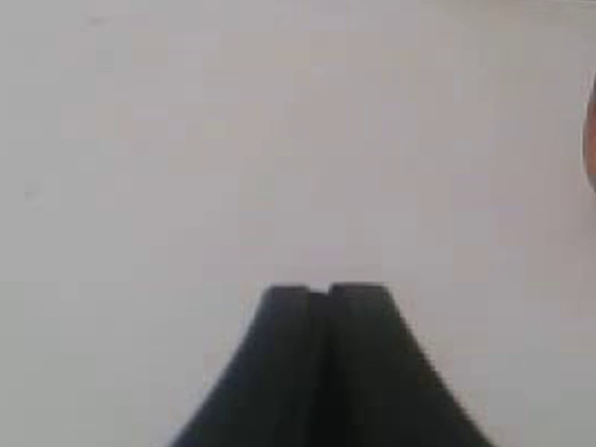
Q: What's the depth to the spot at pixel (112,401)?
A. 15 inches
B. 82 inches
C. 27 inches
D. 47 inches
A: A
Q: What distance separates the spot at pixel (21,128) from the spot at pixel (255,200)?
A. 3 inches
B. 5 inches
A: B
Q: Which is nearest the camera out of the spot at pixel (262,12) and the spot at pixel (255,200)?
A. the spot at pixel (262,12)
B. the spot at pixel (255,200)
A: B
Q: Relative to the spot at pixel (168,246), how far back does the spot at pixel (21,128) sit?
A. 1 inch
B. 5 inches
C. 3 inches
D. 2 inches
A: C
